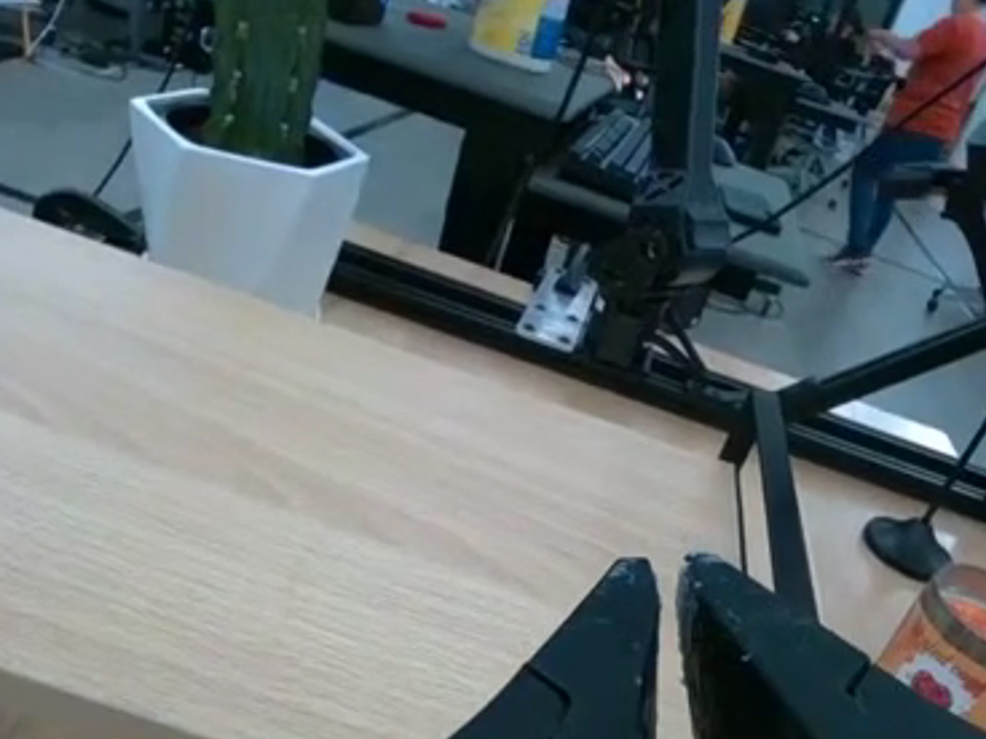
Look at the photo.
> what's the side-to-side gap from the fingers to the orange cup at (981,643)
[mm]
right: 179 millimeters
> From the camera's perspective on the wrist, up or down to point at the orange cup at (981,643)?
down
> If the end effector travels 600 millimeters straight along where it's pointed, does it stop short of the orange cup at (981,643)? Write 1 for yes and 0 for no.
0
